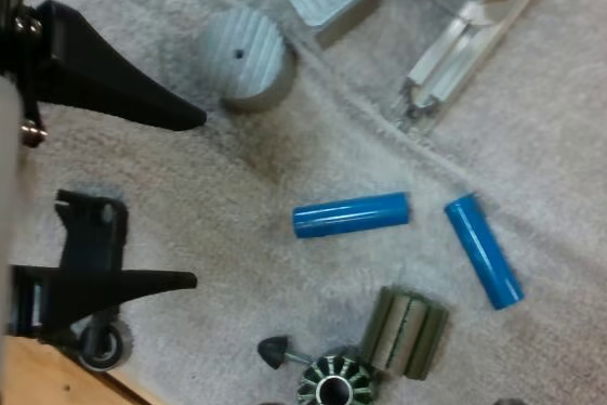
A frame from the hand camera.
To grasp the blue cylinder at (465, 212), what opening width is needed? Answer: About 17 millimeters.
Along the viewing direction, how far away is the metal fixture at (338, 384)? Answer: About 345 millimeters.
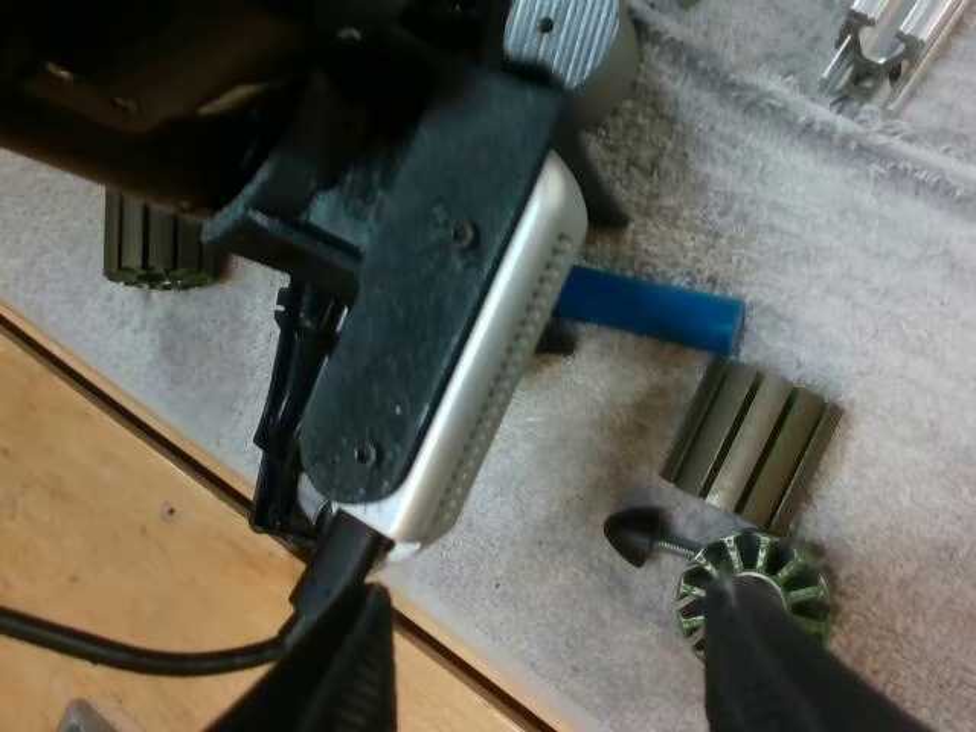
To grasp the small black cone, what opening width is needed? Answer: About 18 millimeters.
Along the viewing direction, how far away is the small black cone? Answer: About 289 millimeters.
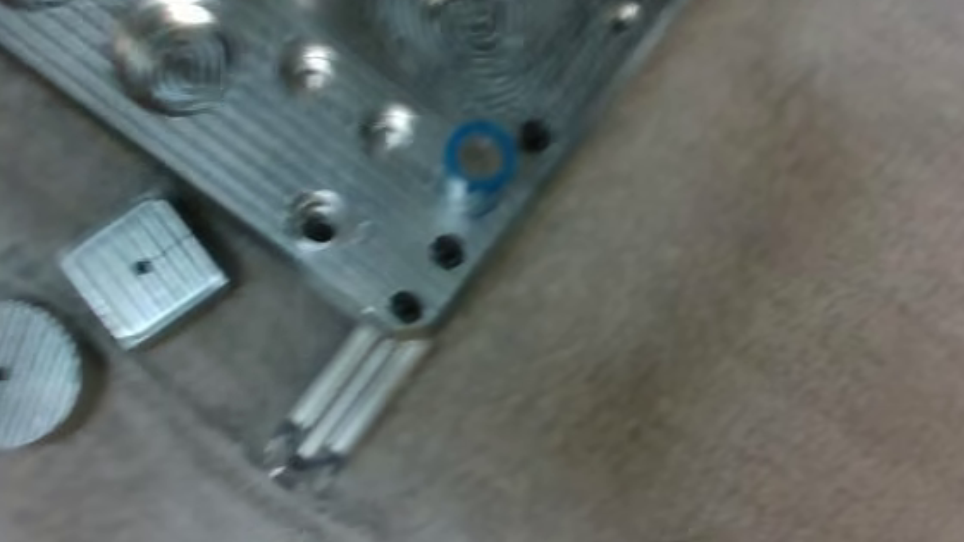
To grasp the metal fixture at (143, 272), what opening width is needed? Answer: About 40 millimeters.
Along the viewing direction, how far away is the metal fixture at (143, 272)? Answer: About 346 millimeters.
